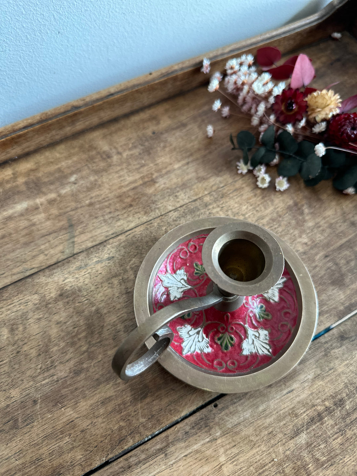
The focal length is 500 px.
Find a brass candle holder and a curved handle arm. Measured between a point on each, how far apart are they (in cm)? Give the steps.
Brass candle holder: pixel (221, 297), depth ~ 27.6 cm
Curved handle arm: pixel (158, 335), depth ~ 25.4 cm
Offset in the image plane ~ 3.8 cm
Depth offset = 27.6 - 25.4 = 2.2 cm
Total distance = sqrt(offset in the image plane**2 + depth offset**2) = sqrt(3.8**2 + 2.2**2) = 4.4 cm
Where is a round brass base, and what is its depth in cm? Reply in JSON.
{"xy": [218, 378], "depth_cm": 28.4}
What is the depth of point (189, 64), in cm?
39.3
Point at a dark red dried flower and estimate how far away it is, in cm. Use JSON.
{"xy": [289, 106], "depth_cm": 36.5}
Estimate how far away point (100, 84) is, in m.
0.391
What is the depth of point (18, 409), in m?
0.288
